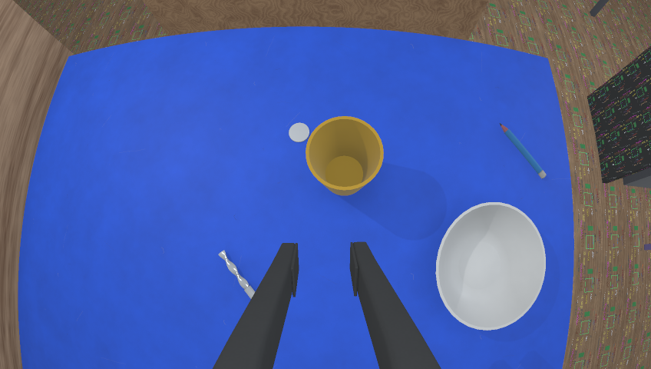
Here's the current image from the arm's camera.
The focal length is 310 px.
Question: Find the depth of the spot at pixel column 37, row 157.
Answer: 39.8 cm

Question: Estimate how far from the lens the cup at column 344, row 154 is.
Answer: 35.7 cm

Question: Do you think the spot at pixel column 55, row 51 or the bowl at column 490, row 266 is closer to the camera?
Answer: the bowl at column 490, row 266

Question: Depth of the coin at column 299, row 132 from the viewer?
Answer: 37.2 cm

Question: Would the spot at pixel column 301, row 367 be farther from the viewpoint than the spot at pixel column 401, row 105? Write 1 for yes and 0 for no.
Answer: 0

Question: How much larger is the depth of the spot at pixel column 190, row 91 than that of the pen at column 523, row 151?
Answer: 5.2 cm

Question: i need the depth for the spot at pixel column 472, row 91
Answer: 37.6 cm

